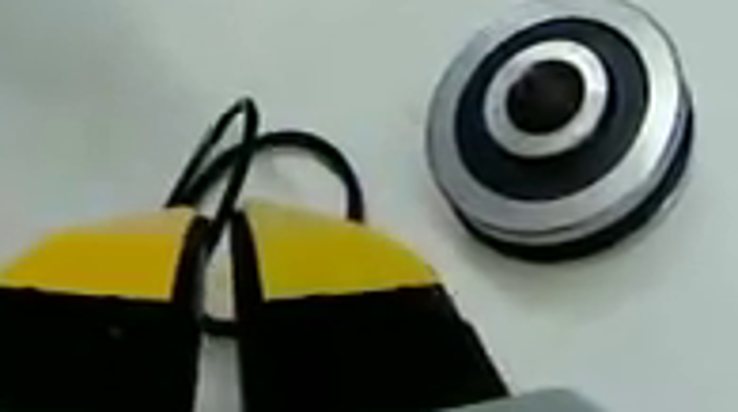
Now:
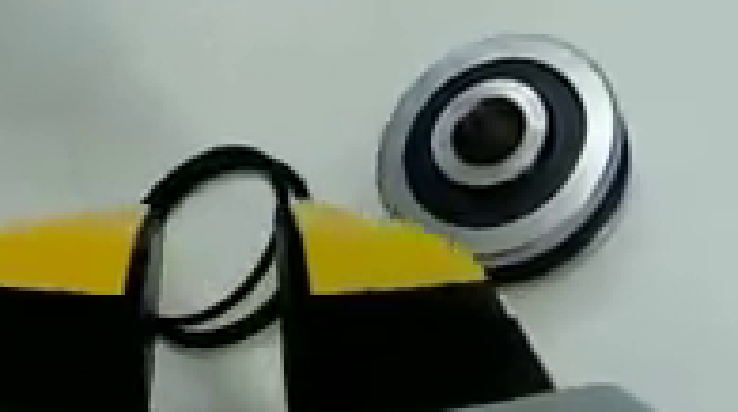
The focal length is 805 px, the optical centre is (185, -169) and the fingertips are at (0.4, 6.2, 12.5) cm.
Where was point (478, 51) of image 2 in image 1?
[531, 11]
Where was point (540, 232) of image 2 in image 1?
[605, 203]
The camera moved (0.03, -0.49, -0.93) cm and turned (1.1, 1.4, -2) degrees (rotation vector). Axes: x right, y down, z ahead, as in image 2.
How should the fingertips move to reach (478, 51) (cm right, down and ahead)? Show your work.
Match in image 1: (531, 11)
Lens distortion: too large to triangulate
Depth by eye ≈ 13.1 cm
Right of the camera ≈ 5.1 cm
Down from the camera ≈ 3.9 cm
Offset = (right, down, depth) - fingertips = (5.1, 3.9, 13.1) - (0.4, 6.2, 12.5) = (4.7, -2.3, 0.6) cm
If I closed now, would that point be between the fingertips? no
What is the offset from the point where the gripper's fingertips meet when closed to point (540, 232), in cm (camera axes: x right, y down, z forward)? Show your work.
Match in image 1: (605, 203)
Lens distortion: too large to triangulate
Depth by eye ≈ 10.2 cm
Right of the camera ≈ 5.4 cm
Down from the camera ≈ 6.1 cm
Offset = (right, down, depth) - fingertips = (5.4, 6.1, 10.2) - (0.4, 6.2, 12.5) = (5.0, -0.1, -2.3) cm
If I closed now, would that point be between the fingertips? maybe
